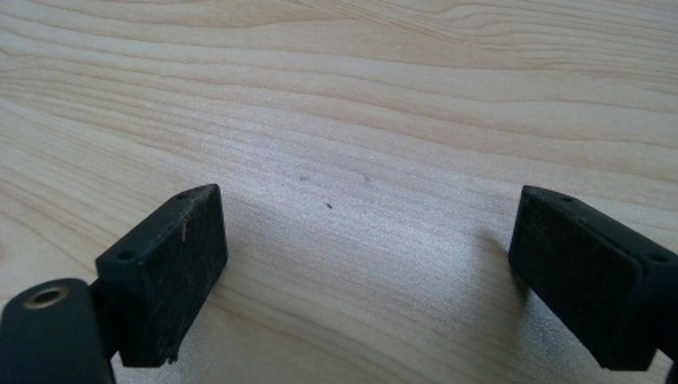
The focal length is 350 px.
Input: camera distance: the surface at (291, 183) less than the surface at (584, 319)?
Output: nope
Input: Camera-wise, the surface at (162, 154) or the surface at (528, 309), which is closer?
Output: the surface at (528, 309)
Input: Camera-to-surface at (435, 60) range (metres)?
Output: 0.137 meters
Input: What's the depth to the surface at (248, 143) (metres)?
Output: 0.119 meters
Input: How far is the surface at (304, 114) from me, looking through this camera (metres)?
Output: 0.125 meters
Input: How long would a straight line from the surface at (162, 154) to the surface at (248, 143) be (metres)?
Output: 0.029 meters
